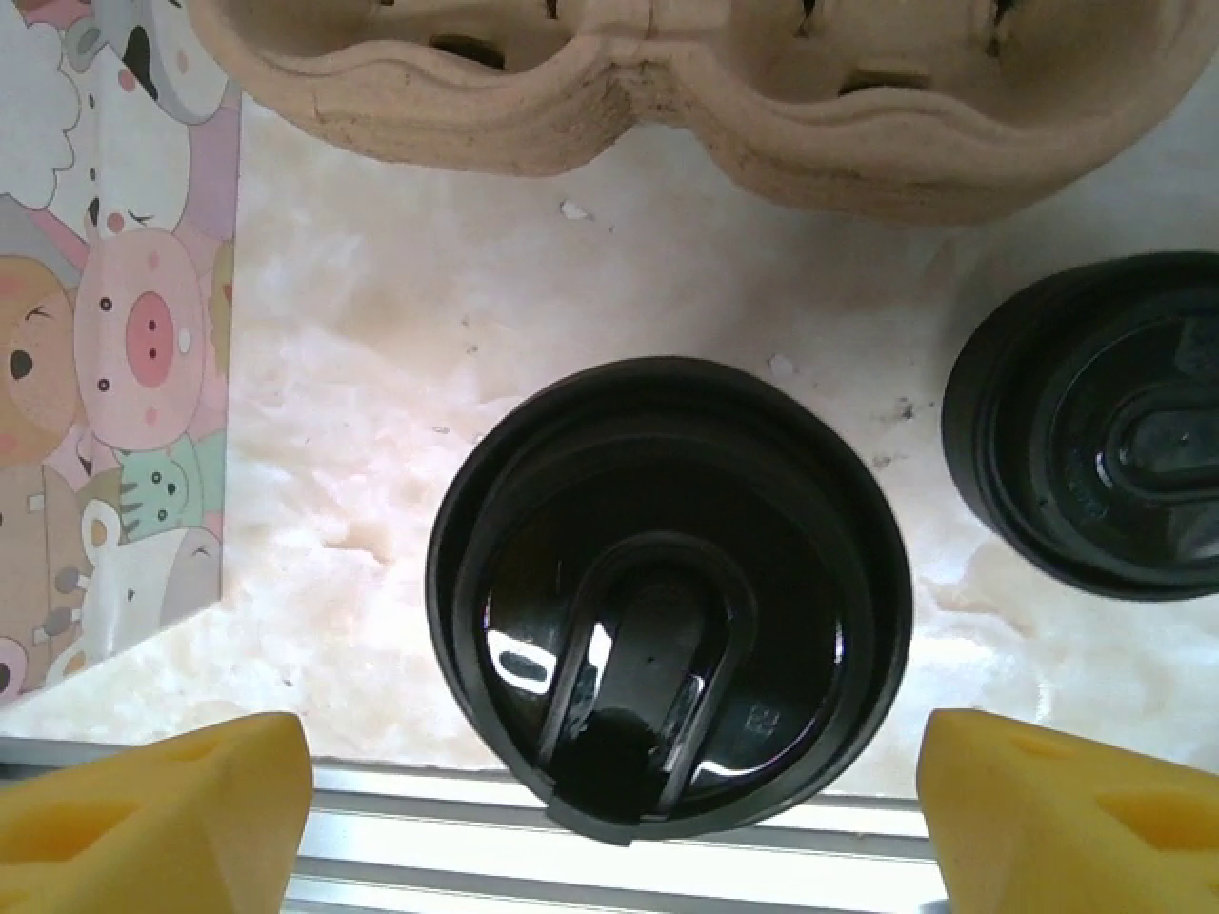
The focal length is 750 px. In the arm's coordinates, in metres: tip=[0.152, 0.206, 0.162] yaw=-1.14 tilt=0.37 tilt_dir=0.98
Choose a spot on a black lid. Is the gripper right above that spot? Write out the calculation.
Black lid: at (671, 579)
Where the gripper would land: (648, 658)
Offset right in the picture ≈ 0.004 m
Offset up in the picture ≈ 0.013 m
Picture right, in the arm's axes = (cos(yaw), sin(yaw)) = (cos(-1.14), sin(-1.14)) = (0.418, -0.909)
Picture up, in the arm's axes = (-sin(yaw), cos(yaw)) = (0.909, 0.418)
Move = offset right * picture right + offset up * picture up = 0.004 * (0.418, -0.909) + 0.013 * (0.909, 0.418) = (0.013, 0.002) m
New position = tip + move = (0.152, 0.206) + (0.013, 0.002) = (0.165, 0.208) m
Length of the move = sqrt(0.013^2 + 0.002^2) = 0.013 m
Lined up (within 0.02 m)? 0.013 < 0.02, so yes
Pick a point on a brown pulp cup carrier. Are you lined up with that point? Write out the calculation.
Brown pulp cup carrier: at (890, 109)
Where the gripper would land: (648, 658)
Offset right in the picture ≈ 0.041 m
Offset up in the picture ≈ 0.097 m
Picture right, in the arm's axes = (cos(yaw), sin(yaw)) = (cos(-1.14), sin(-1.14)) = (0.418, -0.909)
Picture up, in the arm's axes = (-sin(yaw), cos(yaw)) = (0.909, 0.418)
Move = offset right * picture right + offset up * picture up = 0.041 * (0.418, -0.909) + 0.097 * (0.909, 0.418) = (0.105, 0.003) m
New position = tip + move = (0.152, 0.206) + (0.105, 0.003) = (0.257, 0.209) m
Length of the move = sqrt(0.105^2 + 0.003^2) = 0.105 m
Lined up (within 0.02 m)? 0.105 >= 0.02, so no
